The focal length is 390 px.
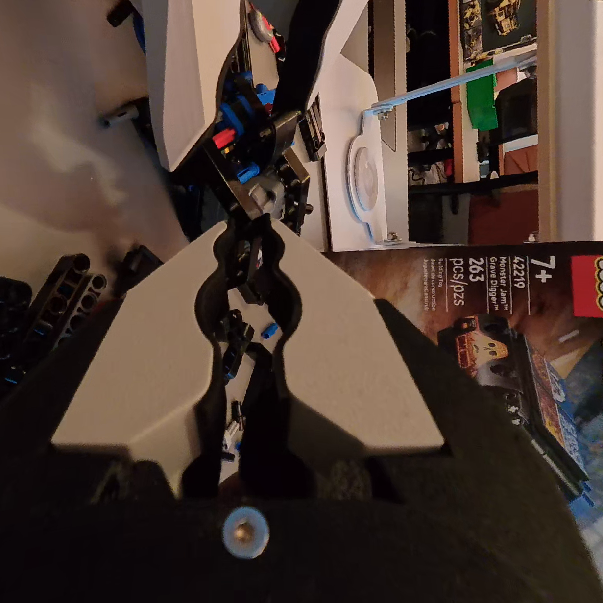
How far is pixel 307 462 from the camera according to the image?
79mm

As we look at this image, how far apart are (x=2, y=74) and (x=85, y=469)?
12.5 cm

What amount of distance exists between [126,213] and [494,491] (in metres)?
0.15

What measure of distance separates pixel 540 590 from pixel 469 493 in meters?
0.01

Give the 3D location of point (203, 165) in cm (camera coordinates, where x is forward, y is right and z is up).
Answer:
(13.4, -3.6, 5.0)

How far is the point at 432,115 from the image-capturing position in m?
1.82

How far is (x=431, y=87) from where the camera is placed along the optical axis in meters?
0.35

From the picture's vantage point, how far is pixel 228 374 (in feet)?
0.69

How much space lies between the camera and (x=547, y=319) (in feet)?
0.71

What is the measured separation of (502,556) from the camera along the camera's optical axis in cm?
5.9

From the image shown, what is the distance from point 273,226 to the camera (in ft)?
0.40

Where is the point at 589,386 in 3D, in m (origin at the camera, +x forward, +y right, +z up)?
(0.212, 0.132, -0.037)

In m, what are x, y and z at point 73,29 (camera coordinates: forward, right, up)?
(0.126, -0.085, 0.102)

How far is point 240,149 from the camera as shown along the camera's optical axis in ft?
0.48

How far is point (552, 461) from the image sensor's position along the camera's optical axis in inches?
8.65
